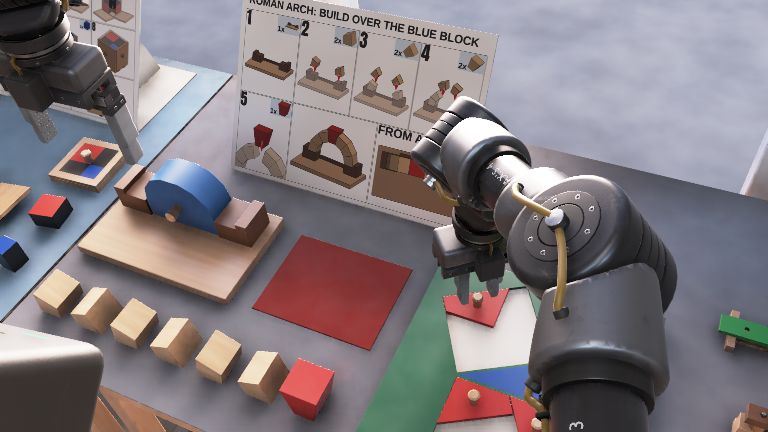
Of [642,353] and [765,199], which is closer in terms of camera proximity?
[642,353]

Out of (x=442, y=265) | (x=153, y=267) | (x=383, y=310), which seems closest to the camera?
(x=442, y=265)

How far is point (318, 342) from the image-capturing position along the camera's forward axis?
0.979m

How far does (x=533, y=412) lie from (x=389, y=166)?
0.432 m

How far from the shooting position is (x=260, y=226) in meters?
1.088

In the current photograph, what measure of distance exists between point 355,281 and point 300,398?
0.740ft

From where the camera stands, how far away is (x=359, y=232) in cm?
111.0

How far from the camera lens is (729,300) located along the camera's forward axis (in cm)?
97.7

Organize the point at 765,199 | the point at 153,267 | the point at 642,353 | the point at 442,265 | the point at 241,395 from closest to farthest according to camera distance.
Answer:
the point at 642,353 → the point at 442,265 → the point at 241,395 → the point at 153,267 → the point at 765,199

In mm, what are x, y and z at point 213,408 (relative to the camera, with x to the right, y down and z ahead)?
(-222, 251, 923)

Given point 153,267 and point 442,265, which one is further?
point 153,267

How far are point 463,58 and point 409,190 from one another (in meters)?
0.218

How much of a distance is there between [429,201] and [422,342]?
0.241 m

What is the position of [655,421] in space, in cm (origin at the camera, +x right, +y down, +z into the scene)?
(33.3, 25.2, 86.7)

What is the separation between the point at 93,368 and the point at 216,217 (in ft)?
2.764

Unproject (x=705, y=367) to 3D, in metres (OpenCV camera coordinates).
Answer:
(0.414, 0.195, 0.911)

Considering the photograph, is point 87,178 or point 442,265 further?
point 87,178

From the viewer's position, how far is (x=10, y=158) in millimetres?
1292

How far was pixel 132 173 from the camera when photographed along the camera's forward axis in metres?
1.147

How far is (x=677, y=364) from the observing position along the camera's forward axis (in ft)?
3.008

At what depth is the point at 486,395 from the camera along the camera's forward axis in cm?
88.7

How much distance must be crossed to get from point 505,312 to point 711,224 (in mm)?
361

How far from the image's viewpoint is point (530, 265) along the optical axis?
1.678ft
